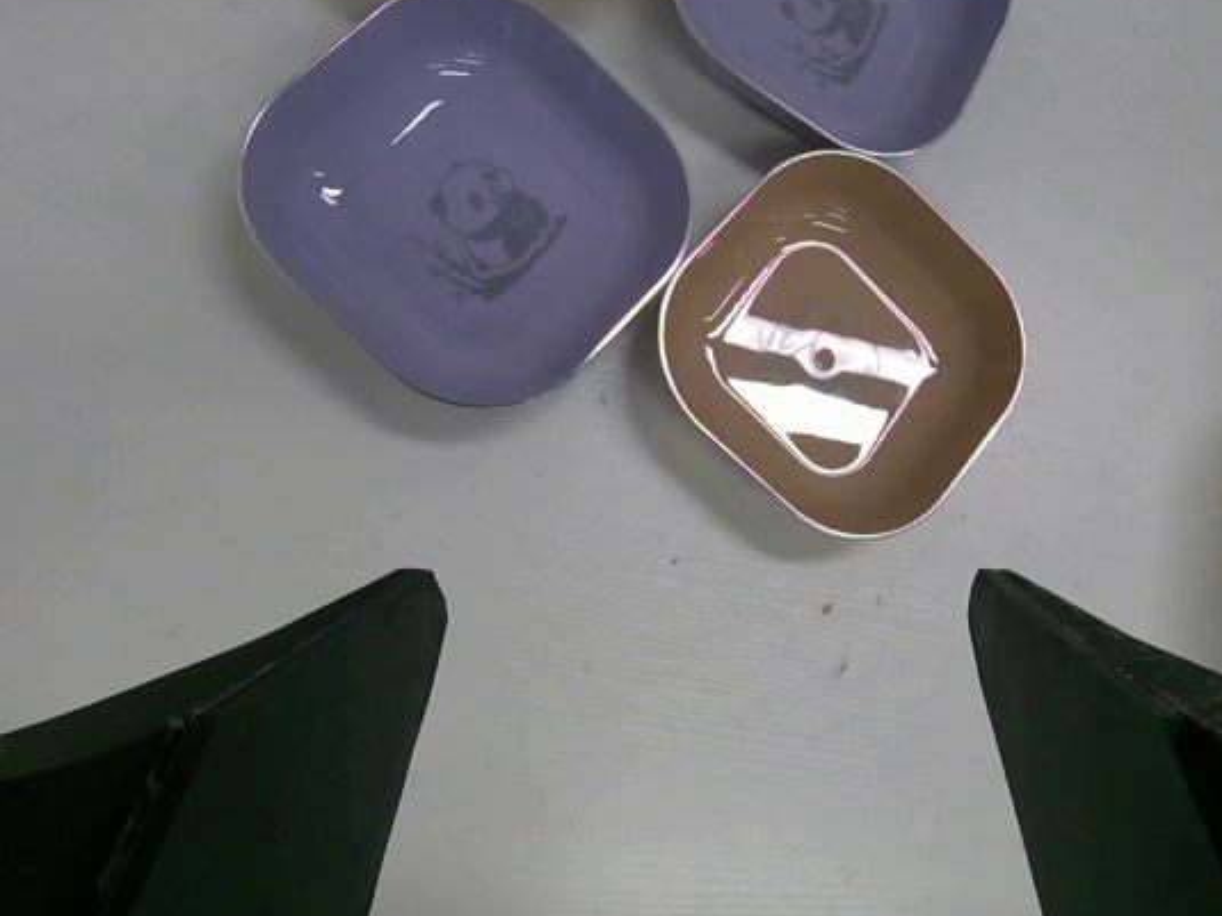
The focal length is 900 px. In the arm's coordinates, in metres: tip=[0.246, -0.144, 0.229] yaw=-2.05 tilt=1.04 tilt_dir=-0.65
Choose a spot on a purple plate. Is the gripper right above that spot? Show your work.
Purple plate: pixel (453, 179)
Spot straight below the gripper: (569, 598)
Error right in the image ~ -0.050 m
Error up in the image ~ 0.168 m
Image right, in the arm's axes = (cos(yaw), sin(yaw)) = (cos(-2.05), sin(-2.05)) = (-0.461, -0.887)
Image up, in the arm's axes = (-sin(yaw), cos(yaw)) = (0.887, -0.461)
Move = error right * image right + error up * image up = -0.050 * (-0.461, -0.887) + 0.168 * (0.887, -0.461) = (0.172, -0.033) m
Target = tip + move = (0.246, -0.144) + (0.172, -0.033) = (0.418, -0.177) m
Distance to move = sqrt(0.172**2 + (-0.033)**2) = 0.175 m
Lined up (within 0.02 m)? 0.175 >= 0.02, so no
